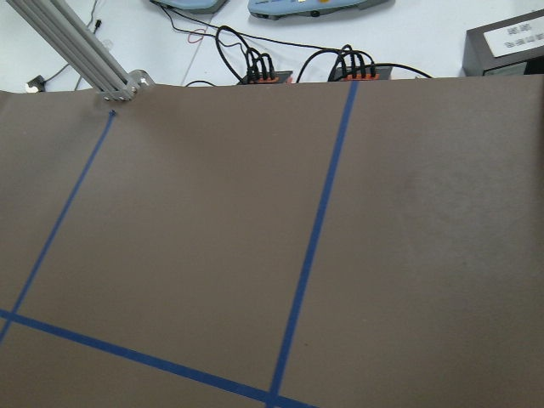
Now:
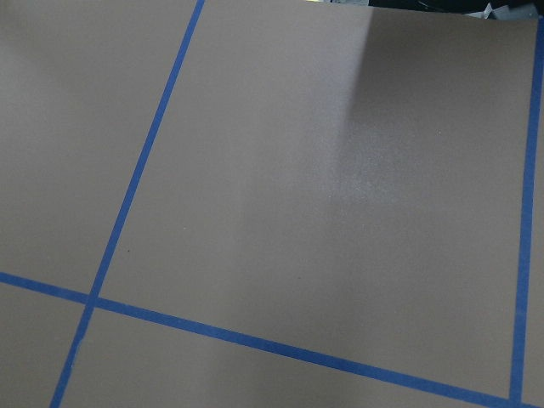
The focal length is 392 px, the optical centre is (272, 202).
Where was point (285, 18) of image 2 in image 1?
[443, 99]
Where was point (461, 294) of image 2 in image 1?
out of view
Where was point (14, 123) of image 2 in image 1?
[185, 216]
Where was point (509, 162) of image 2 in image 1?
out of view
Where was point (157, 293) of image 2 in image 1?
[342, 395]
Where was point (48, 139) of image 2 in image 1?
[218, 230]
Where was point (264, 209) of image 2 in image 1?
[454, 300]
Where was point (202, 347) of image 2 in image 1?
out of view
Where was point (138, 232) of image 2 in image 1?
[315, 324]
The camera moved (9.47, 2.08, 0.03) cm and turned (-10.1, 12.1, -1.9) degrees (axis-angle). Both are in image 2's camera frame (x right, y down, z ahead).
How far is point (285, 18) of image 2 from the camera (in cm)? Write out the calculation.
In image 1: (443, 99)
Lens distortion: small
Without the rotation = (443, 99) rotated by (10.1, -12.1, 1.9) degrees = (363, 35)
Shift in x = 363 - 285 = 78 px
Pixels from centre = 363 - 272 = 91 px
Depth = (focal length · move right - pixels from centre · move ahead) / shift = (392 · 9.47 - 91 · 0.03) / 78 = (3712.24 - 2.73) / 78 = 3709.51 / 78 = 47.6 cm
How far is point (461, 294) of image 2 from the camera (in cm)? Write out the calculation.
In image 1: out of view, so can't triangulate
Estimated depth ≈ 36.3 cm
